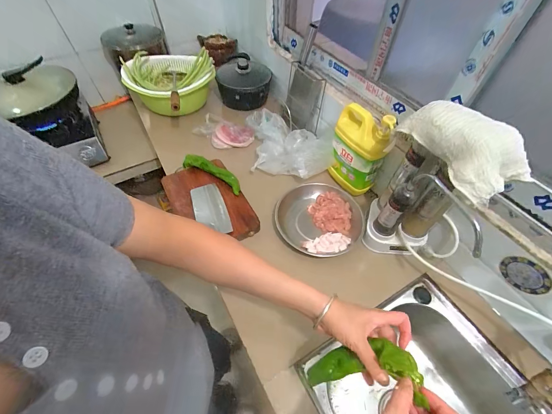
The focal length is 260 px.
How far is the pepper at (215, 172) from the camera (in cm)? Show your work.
Opposite edges: (183, 159), (240, 189)
Actual size ≈ 18.3 cm
Size in pixels = √((240 - 183)² + (189 - 159)²) = 64 px
Distance from the camera = focal length · actual size / size in pixels = 260 · 18.3 / 64 = 74.3 cm
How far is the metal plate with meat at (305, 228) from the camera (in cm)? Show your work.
Opposite edges: (273, 220), (364, 220)
Actual size ≈ 24.4 cm
Size in pixels = 364 - 273 = 91 px
Distance from the camera = focal length · actual size / size in pixels = 260 · 24.4 / 91 = 69.7 cm
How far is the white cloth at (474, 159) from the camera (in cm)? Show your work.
Opposite edges: (439, 100), (523, 181)
Actual size ≈ 19.6 cm
Size in pixels = √((523 - 439)² + (181 - 100)²) = 117 px
Distance from the camera = focal length · actual size / size in pixels = 260 · 19.6 / 117 = 43.6 cm
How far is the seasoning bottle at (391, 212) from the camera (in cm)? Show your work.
Opposite edges: (411, 182), (378, 234)
Actual size ≈ 13.5 cm
Size in pixels = √((411 - 378)² + (234 - 182)²) = 62 px
Distance from the camera = focal length · actual size / size in pixels = 260 · 13.5 / 62 = 56.6 cm
